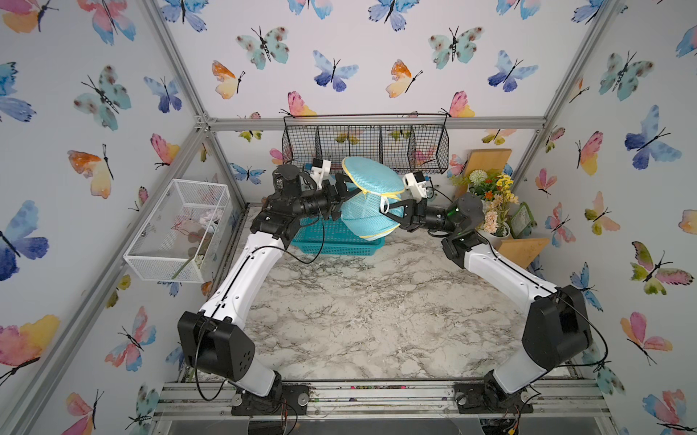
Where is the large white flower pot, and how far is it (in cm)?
(486, 181), 99.8 cm
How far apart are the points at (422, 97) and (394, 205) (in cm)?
48.2
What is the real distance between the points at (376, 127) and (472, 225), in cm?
54.0
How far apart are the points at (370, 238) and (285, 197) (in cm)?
23.1
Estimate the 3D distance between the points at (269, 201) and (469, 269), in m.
0.466
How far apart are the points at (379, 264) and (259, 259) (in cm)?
61.0
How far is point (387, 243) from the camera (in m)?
1.100
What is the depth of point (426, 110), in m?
0.950
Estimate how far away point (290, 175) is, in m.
0.555
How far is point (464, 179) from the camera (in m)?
1.048
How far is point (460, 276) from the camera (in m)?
1.007
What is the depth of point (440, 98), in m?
0.921
